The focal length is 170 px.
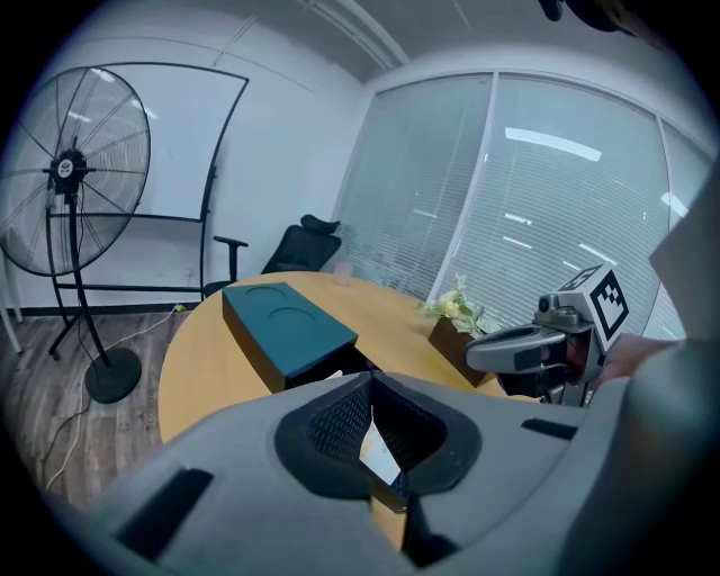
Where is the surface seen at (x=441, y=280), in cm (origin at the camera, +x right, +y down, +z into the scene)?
(40.8, -4.3, 84.5)

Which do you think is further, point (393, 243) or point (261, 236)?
point (261, 236)

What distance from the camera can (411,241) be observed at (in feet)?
3.204

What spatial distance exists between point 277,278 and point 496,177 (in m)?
1.098

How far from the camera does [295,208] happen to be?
1285 mm

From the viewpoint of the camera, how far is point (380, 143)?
1080mm

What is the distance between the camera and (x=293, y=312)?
0.958ft

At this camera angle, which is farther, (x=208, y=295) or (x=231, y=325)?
(x=208, y=295)

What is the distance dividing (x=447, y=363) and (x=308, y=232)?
126.2 cm

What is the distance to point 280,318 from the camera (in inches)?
10.26

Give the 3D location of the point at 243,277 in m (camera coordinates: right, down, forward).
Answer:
(-1.033, -0.100, 1.290)

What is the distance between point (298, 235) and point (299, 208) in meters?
0.255

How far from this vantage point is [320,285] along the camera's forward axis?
0.641 metres

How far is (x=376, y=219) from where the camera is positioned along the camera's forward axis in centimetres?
113.8

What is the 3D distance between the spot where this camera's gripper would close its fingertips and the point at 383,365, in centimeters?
25.0

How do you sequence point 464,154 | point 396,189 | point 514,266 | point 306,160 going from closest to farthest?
1. point 514,266
2. point 464,154
3. point 396,189
4. point 306,160

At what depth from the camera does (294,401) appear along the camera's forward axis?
7.0 cm

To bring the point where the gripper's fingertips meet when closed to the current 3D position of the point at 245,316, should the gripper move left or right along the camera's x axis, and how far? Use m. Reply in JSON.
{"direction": "left", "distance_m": 0.190}

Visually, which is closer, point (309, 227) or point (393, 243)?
point (393, 243)

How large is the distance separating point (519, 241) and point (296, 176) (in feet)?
5.059

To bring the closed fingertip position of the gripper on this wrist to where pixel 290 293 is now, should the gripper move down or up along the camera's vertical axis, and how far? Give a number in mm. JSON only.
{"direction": "up", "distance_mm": 44}

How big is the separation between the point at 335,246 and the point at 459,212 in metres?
0.818

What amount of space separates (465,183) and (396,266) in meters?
0.615

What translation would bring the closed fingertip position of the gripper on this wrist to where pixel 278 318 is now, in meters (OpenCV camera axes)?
(-0.147, -0.004, 0.149)

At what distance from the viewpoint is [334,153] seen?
1.227m

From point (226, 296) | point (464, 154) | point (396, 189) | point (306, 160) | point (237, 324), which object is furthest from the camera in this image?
point (306, 160)

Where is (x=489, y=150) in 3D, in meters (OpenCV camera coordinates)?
(0.662, -0.729, 0.620)
